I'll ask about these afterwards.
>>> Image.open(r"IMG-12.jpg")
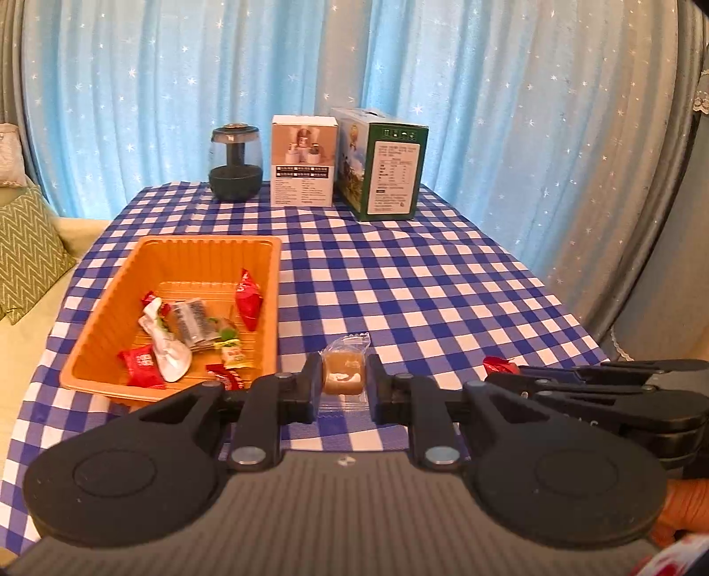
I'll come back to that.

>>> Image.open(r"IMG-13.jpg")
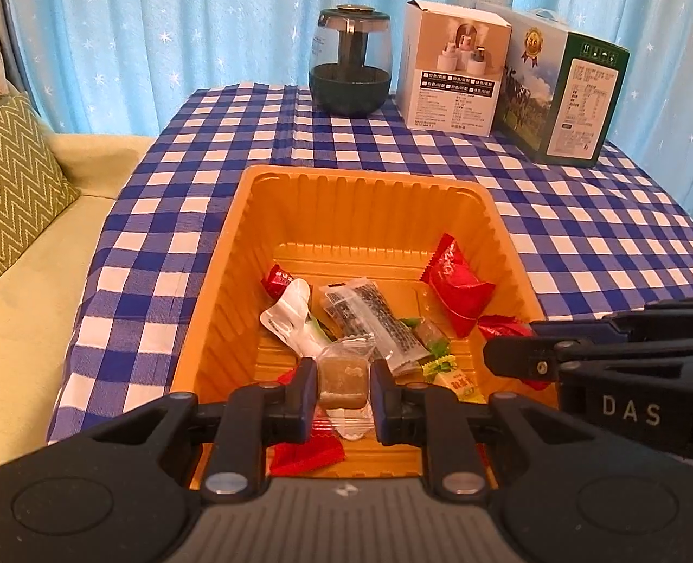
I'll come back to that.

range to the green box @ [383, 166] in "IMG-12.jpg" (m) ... 0.599
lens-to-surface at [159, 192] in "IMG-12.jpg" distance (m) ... 0.716
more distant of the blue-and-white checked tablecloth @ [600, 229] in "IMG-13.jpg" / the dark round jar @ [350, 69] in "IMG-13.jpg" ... dark round jar
